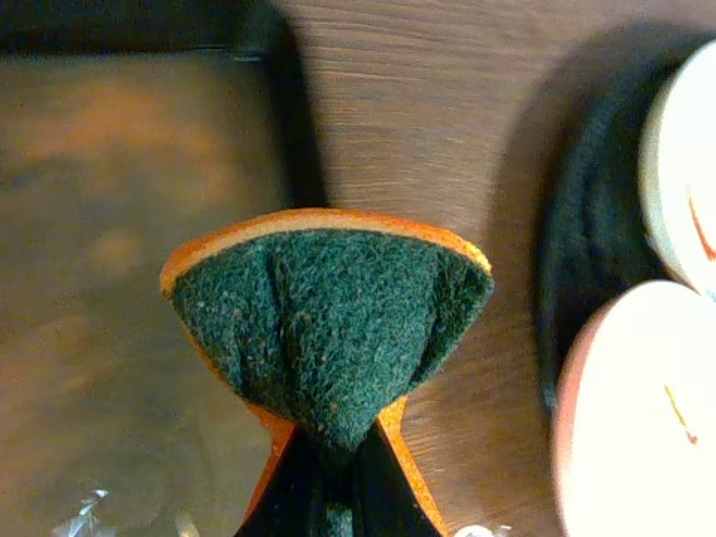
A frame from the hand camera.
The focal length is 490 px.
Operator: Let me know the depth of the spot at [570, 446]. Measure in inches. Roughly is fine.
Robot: Approx. 9 inches
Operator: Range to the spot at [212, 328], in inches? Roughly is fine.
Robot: Approx. 3 inches
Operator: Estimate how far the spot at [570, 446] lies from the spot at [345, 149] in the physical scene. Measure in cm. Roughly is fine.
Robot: Approx. 17 centimeters
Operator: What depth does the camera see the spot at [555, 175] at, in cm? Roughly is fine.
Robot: Approx. 28 centimeters
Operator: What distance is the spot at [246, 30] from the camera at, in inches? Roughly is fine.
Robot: Approx. 8 inches
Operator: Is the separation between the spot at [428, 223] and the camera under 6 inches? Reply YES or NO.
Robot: NO
